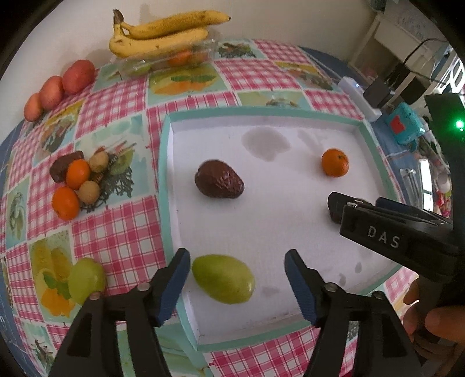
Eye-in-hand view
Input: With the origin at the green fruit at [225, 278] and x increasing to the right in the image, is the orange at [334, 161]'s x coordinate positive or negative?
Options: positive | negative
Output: positive
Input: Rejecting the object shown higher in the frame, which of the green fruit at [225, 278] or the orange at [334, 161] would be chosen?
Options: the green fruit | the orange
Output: the green fruit
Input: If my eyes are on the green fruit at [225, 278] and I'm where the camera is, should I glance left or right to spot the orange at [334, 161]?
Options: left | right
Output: right
